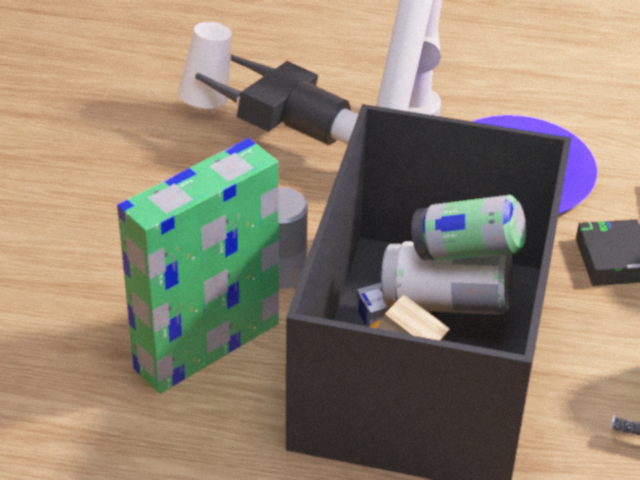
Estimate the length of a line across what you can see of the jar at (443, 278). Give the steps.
Physical size ≈ 15.7 cm
Opposite edges: (382, 272), (512, 286)
Size in pixels = √((512 - 382)² + (286 - 272)²) = 131 px
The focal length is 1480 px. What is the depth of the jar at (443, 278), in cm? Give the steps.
Depth = focal length × physical size / size in pixels = 1480 × 15.7 / 131 = 177.4 cm
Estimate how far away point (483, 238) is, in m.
1.687
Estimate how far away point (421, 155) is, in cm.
185.4
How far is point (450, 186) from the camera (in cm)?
187.7
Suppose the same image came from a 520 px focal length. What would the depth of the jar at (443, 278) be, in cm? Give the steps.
Depth = focal length × physical size / size in pixels = 520 × 15.7 / 131 = 62.3 cm
